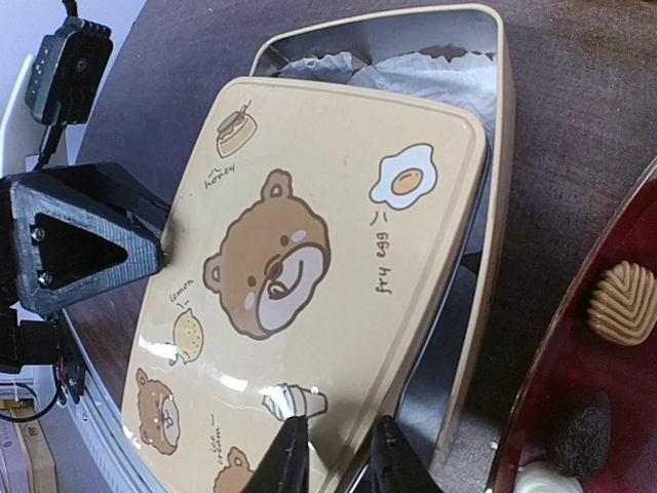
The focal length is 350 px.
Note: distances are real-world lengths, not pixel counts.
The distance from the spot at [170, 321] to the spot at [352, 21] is 5.8 in.
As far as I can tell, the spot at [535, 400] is 4.1 in from the camera.
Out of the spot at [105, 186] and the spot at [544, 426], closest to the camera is the spot at [544, 426].
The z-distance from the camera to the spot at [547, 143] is 4.9 in.
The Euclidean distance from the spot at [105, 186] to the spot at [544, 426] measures 9.3 in.
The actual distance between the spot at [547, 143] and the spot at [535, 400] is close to 4.1 in.
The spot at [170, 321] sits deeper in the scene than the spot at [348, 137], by 1.0 in.
